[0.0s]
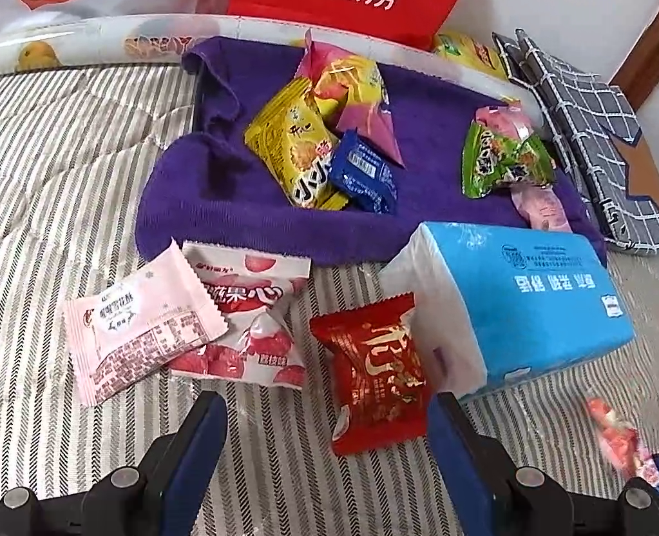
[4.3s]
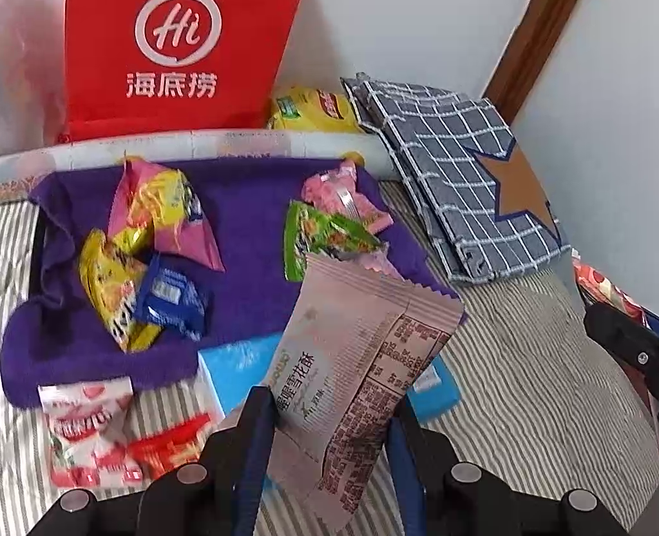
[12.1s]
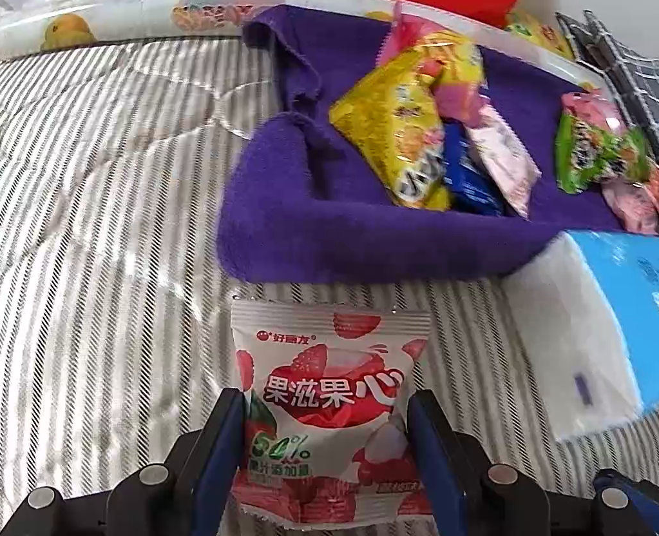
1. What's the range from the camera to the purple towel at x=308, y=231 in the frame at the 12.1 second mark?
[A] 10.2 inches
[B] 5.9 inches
B
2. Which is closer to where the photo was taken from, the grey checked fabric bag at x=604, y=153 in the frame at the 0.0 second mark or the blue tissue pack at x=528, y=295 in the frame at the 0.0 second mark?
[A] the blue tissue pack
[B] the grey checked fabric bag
A
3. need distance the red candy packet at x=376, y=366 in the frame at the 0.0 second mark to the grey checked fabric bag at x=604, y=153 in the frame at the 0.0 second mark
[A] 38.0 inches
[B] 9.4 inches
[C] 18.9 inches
C
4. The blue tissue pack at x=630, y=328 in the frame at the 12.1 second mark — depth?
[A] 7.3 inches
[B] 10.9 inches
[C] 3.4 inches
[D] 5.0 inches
D
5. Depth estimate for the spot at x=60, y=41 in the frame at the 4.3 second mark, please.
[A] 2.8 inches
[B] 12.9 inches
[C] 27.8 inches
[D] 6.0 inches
B
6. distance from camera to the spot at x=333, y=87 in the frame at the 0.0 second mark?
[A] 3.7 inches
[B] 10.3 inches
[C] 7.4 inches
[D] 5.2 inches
B
